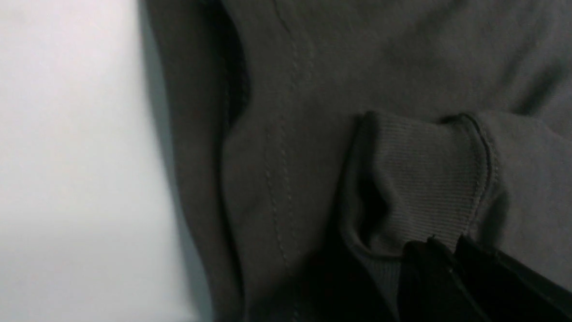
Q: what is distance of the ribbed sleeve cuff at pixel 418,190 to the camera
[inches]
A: Approximately 5.6 inches
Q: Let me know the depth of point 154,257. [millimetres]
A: Approximately 111 millimetres
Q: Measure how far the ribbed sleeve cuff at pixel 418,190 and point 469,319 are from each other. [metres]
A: Approximately 0.062 metres
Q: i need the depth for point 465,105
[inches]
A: Approximately 6.7 inches
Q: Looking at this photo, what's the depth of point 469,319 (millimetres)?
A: Approximately 84 millimetres
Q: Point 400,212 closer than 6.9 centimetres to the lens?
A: No
